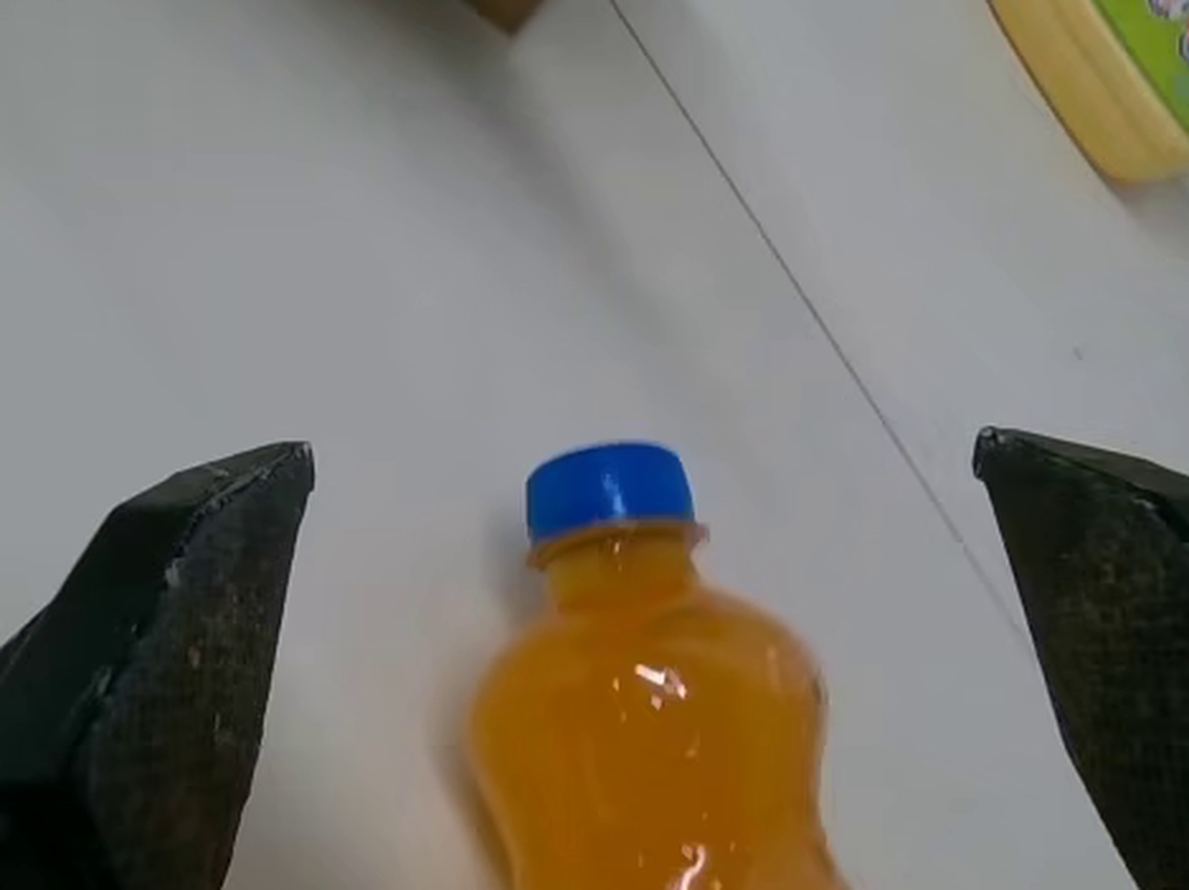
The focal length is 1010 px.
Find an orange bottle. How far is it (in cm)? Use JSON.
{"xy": [657, 749], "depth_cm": 13.7}
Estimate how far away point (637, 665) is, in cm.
14.2
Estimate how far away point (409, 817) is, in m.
0.148
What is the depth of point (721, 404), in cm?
24.6
